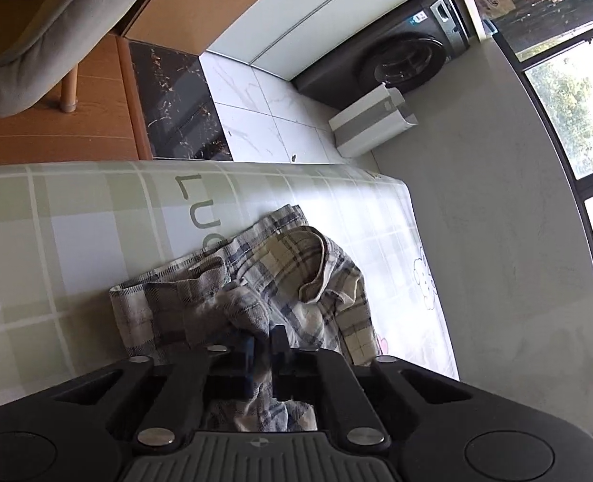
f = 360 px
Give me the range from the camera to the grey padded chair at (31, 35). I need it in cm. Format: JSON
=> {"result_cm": 15.8}
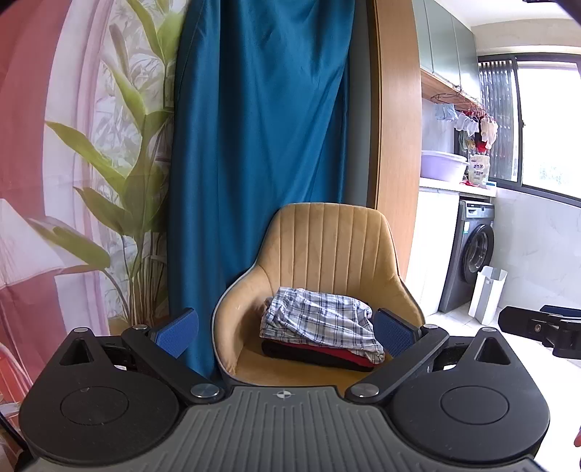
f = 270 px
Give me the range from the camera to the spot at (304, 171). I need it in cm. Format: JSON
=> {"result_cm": 87.3}
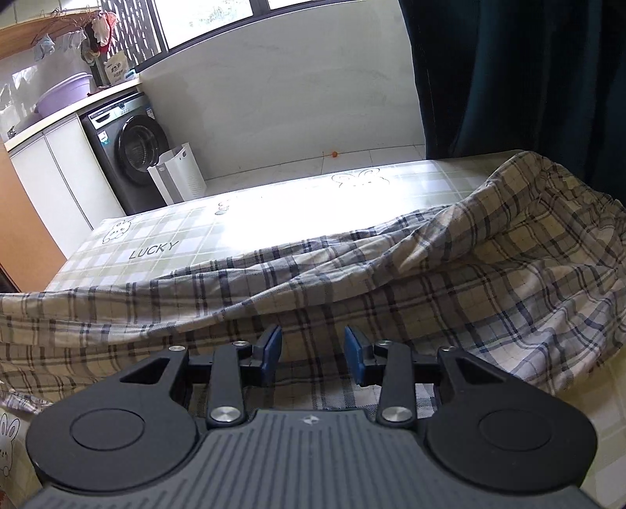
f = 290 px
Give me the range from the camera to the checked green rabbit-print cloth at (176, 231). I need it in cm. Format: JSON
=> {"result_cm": 43.9}
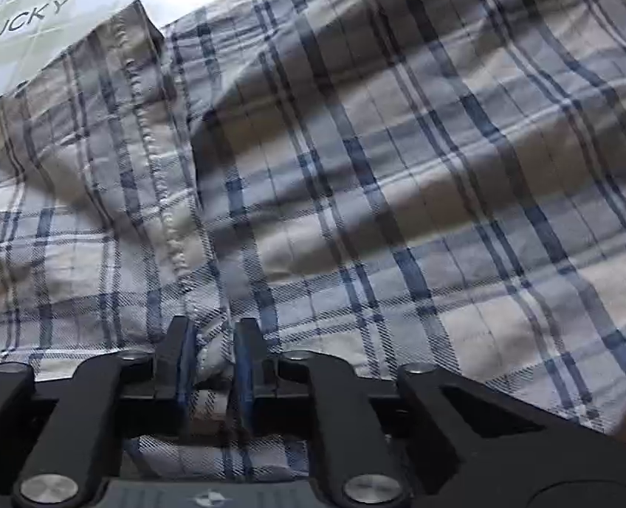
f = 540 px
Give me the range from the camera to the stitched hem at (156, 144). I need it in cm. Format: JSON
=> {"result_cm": 21.5}
